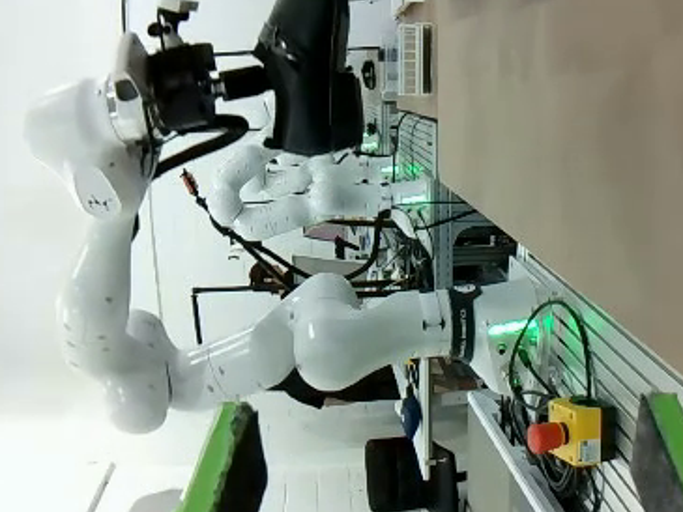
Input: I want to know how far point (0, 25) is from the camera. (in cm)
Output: 477.6 cm
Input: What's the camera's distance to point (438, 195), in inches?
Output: 83.2 in
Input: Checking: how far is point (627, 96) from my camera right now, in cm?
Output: 43.5 cm
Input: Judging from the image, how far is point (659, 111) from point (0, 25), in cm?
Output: 557.6 cm
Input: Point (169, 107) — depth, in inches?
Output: 28.2 in
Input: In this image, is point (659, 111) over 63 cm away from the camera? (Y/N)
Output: N
